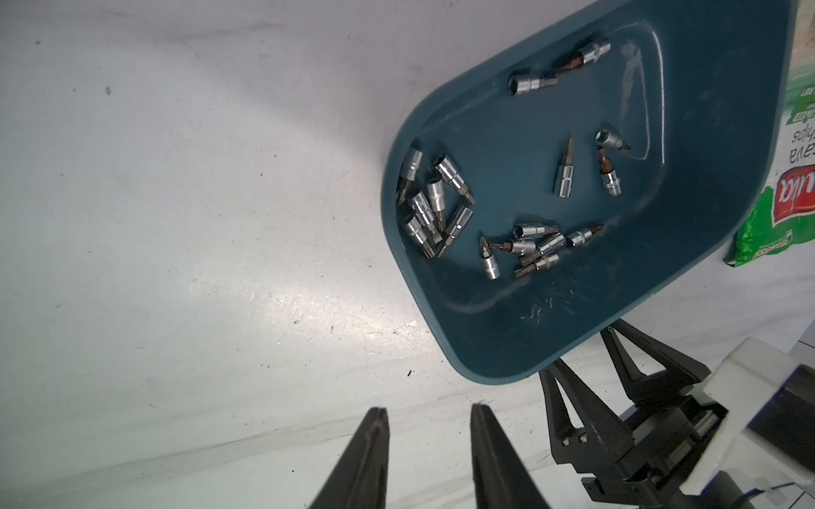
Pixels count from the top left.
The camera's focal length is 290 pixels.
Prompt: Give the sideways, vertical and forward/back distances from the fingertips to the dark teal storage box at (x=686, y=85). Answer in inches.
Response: 7.6 to the right, 3.8 up, 6.6 forward

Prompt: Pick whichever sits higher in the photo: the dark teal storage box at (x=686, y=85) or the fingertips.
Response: the dark teal storage box at (x=686, y=85)

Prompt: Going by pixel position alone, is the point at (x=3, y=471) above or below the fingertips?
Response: below

